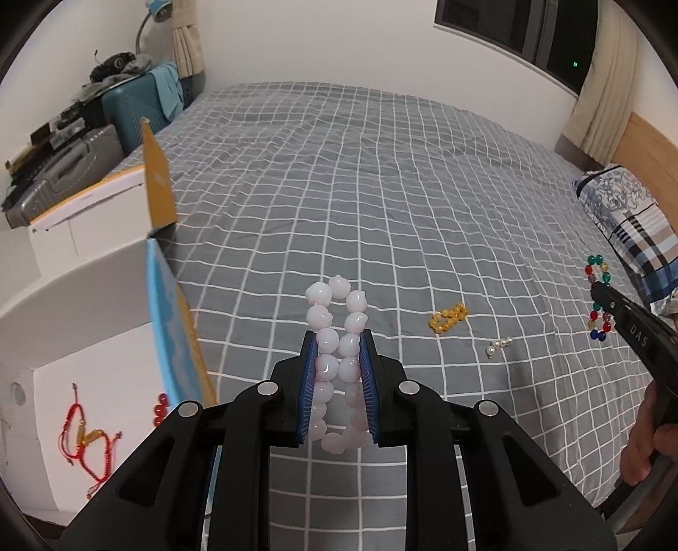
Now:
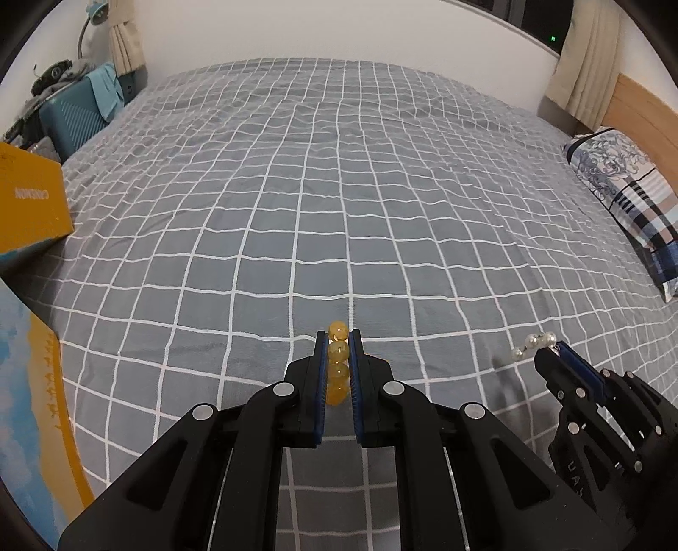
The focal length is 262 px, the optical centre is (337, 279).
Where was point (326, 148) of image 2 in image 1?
[393, 182]
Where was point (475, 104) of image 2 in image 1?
[501, 143]
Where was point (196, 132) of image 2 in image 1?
[279, 149]
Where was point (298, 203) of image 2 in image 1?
[386, 226]
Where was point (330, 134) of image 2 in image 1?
[393, 169]
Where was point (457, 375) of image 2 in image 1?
[488, 337]
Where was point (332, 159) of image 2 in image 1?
[400, 193]
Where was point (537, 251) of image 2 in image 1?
[540, 271]
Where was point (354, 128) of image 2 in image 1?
[410, 165]
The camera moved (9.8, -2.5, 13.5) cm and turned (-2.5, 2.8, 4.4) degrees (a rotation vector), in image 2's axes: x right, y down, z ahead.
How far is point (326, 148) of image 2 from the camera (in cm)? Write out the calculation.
Match in image 1: (393, 182)
Lens distortion: too large to triangulate
Depth by eye ≈ 39.9 cm
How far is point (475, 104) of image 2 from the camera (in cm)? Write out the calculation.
Match in image 1: (501, 143)
Lens distortion: too large to triangulate
Depth by eye ≈ 62.7 cm
